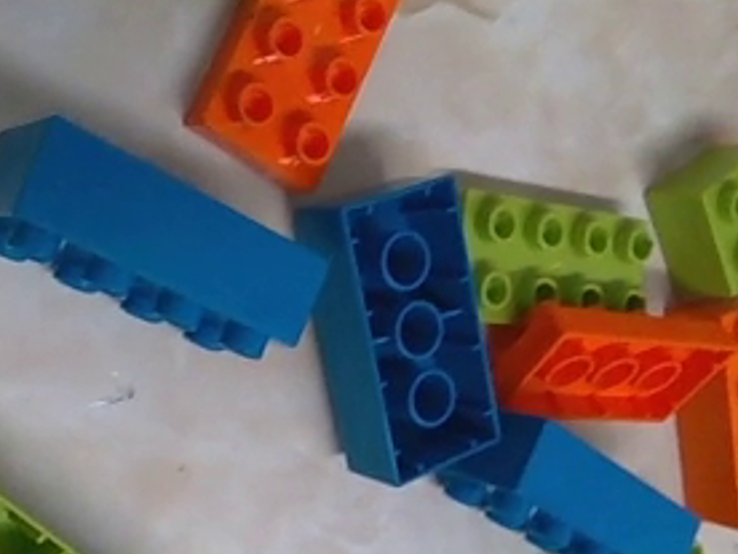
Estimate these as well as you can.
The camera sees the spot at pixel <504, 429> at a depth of 10 inches.
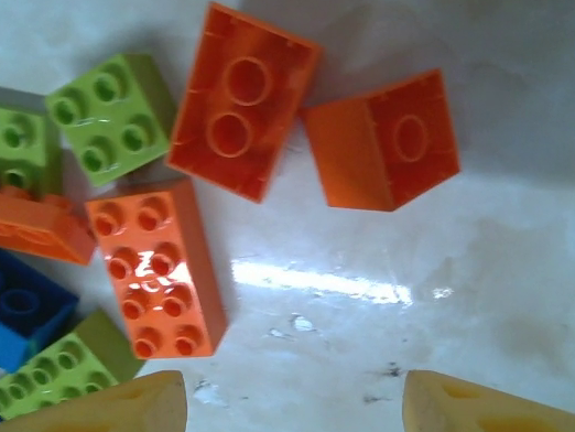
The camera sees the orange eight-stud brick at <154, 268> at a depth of 6 inches.
